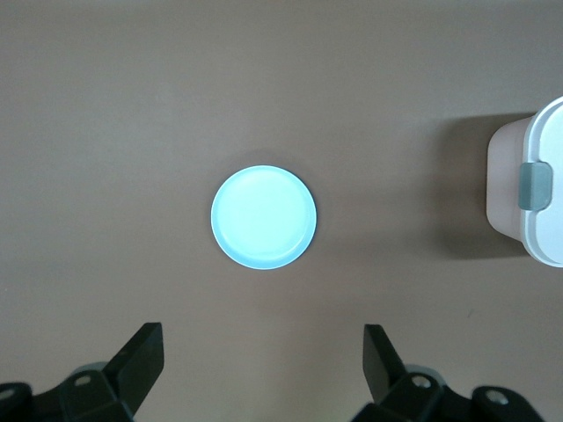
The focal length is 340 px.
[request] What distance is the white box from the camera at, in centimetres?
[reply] 45.4 centimetres.
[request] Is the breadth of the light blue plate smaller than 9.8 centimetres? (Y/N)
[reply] N.
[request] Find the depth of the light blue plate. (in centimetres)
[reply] 61.7 centimetres.
